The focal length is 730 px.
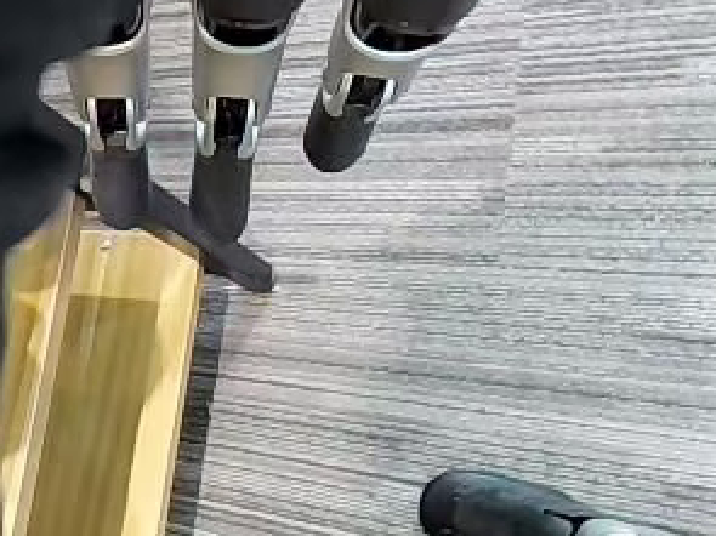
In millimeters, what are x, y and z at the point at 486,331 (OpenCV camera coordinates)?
(90, 47, 578)

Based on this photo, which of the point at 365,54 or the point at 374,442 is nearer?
the point at 365,54

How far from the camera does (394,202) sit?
24.15 inches

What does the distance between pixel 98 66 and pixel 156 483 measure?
45.6 centimetres

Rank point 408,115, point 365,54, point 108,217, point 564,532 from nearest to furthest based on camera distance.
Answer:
1. point 365,54
2. point 108,217
3. point 564,532
4. point 408,115

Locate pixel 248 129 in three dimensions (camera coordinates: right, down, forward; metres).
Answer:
(-0.022, -0.028, 0.147)

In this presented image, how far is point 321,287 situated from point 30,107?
56.3 cm

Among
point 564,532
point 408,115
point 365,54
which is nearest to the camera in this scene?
point 365,54

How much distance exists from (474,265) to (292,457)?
20.5 centimetres

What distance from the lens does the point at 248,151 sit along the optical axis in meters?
0.15

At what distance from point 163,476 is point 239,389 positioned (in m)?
0.11

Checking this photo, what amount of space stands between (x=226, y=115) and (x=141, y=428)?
429 mm

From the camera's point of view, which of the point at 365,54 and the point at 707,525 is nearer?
the point at 365,54

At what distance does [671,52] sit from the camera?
1.938 feet

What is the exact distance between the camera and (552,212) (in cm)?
58.5

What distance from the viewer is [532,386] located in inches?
22.19

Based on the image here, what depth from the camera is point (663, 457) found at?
1.771ft

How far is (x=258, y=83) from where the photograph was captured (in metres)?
0.13

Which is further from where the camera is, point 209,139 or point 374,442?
point 374,442

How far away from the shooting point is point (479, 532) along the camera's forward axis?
53.2 centimetres

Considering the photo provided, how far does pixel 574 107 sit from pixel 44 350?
425 millimetres

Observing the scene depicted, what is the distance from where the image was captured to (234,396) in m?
0.61

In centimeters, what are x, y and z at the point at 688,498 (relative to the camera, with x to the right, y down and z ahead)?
(20.2, 14.7, 53.2)
